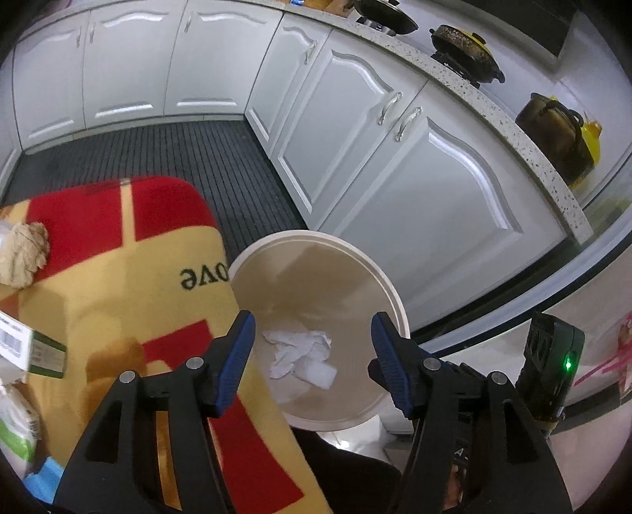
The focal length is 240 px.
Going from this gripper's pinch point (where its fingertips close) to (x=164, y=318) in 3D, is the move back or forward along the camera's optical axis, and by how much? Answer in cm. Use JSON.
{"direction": "forward", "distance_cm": 2.1}

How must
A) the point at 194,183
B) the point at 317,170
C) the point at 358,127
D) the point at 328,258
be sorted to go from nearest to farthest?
the point at 328,258, the point at 358,127, the point at 317,170, the point at 194,183

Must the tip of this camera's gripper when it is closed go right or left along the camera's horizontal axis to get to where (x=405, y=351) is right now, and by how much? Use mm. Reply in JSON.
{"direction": "right", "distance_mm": 36}

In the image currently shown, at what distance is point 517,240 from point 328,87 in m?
0.69

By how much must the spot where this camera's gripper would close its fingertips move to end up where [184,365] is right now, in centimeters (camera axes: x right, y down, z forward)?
(-4.5, 0.3, -5.9)

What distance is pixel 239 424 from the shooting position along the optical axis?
0.14 meters

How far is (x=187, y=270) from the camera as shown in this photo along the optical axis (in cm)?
17.8

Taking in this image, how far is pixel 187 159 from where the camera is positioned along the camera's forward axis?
91.4 centimetres

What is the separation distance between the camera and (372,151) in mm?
585

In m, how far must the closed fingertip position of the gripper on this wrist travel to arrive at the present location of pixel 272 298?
0.33

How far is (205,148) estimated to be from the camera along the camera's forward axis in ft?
3.24

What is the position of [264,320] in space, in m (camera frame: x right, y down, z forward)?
(-0.098, 0.127, 0.484)

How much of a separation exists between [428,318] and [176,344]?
573 mm

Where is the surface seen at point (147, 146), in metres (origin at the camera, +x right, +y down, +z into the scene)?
(-0.767, -0.525, 0.855)

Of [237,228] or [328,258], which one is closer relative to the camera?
[328,258]

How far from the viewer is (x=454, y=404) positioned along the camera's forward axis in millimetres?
54

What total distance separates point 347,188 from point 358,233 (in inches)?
5.42

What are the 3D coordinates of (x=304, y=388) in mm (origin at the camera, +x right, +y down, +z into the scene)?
(-16, 264, 445)

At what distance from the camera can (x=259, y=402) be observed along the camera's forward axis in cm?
15.2

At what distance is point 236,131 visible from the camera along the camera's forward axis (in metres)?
1.14

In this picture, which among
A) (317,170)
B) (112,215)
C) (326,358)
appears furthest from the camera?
(317,170)

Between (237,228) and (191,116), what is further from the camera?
(191,116)

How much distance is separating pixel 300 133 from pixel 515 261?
0.80m

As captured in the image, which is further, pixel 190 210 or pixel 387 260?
pixel 387 260

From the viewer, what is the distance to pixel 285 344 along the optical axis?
47.7 centimetres

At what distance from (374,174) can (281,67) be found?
708mm

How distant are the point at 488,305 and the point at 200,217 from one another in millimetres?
546
